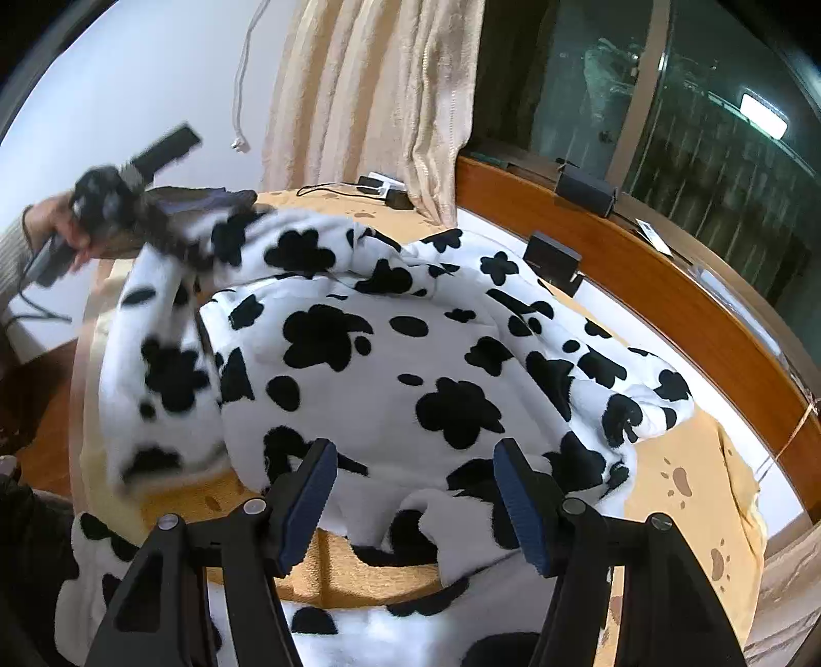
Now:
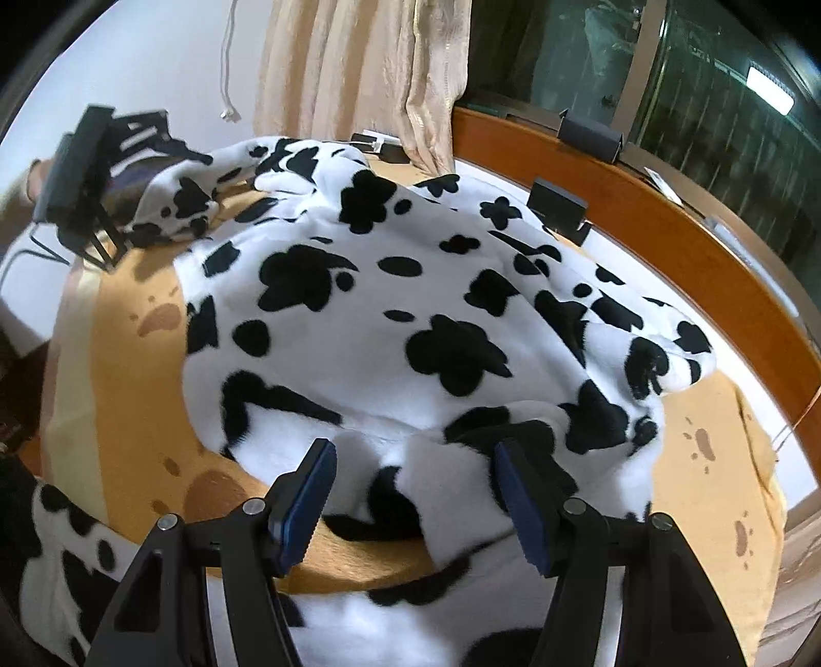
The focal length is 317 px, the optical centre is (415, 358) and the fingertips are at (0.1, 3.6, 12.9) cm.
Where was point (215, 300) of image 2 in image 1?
[244, 353]
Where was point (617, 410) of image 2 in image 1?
[595, 456]
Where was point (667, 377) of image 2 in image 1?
[642, 426]
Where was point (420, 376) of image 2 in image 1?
[428, 432]
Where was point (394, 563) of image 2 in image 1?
[407, 584]
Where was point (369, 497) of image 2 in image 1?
[391, 533]
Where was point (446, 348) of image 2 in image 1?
[449, 407]
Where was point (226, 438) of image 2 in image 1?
[268, 482]
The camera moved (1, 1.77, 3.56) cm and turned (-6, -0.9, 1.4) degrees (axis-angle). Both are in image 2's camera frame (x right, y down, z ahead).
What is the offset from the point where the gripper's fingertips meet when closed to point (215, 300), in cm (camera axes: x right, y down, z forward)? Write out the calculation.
Match in image 1: (244, 353)
Lens distortion: too large to triangulate
Estimated depth ≈ 17.5 cm
Right of the camera ≈ -13.1 cm
Down from the camera ≈ -3.8 cm
From the fingertips = (right, down, depth) − fingertips = (-13.1, -3.8, 17.5) − (0.1, 3.6, 12.9) = (-13.2, -7.4, 4.6) cm
Between the fingers? no
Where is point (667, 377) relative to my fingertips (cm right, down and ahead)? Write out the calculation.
Match in image 1: (642, 426)
Lens distortion: too large to triangulate
Estimated depth ≈ 17.5 cm
Right of the camera ≈ 18.3 cm
Down from the camera ≈ 1.3 cm
From the fingertips = (right, down, depth) − fingertips = (18.3, 1.3, 17.5) − (0.1, 3.6, 12.9) = (18.2, -2.3, 4.6) cm
Between the fingers? no
